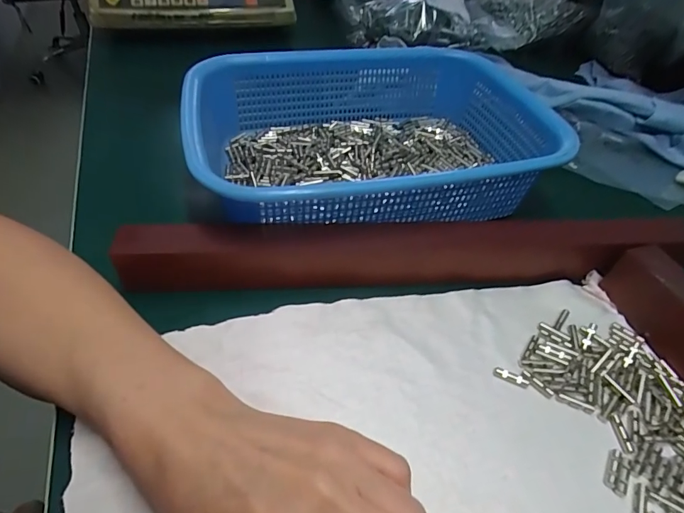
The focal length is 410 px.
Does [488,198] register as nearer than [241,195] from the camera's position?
No

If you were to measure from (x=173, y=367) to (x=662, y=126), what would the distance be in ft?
1.608

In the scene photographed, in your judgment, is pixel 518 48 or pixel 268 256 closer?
pixel 268 256

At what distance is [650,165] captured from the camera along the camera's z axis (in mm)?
416

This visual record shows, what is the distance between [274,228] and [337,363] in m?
0.097

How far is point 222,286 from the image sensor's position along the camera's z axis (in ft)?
0.903

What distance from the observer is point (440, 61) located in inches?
16.44

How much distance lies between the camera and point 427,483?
204 mm

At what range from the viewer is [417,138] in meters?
0.406

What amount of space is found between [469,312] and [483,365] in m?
0.039

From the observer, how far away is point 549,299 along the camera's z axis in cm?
28.9

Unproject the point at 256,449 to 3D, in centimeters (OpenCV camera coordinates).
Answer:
(-3.3, 7.4, 15.8)

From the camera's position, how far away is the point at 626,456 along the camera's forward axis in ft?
0.714

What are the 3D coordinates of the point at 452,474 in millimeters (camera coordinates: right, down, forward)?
(56, 111, 209)

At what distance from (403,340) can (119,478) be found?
0.167 meters

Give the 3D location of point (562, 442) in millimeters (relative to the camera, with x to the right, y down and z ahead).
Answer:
(120, 102, 224)

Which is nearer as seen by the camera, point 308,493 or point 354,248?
point 308,493

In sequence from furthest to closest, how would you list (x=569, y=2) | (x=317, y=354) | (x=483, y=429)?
1. (x=569, y=2)
2. (x=317, y=354)
3. (x=483, y=429)

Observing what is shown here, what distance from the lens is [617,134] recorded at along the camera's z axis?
1.432 ft

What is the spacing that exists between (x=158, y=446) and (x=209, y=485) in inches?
1.21

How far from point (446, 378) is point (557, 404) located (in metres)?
0.064

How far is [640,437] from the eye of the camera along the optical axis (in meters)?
0.224

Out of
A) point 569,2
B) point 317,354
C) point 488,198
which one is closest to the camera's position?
point 317,354
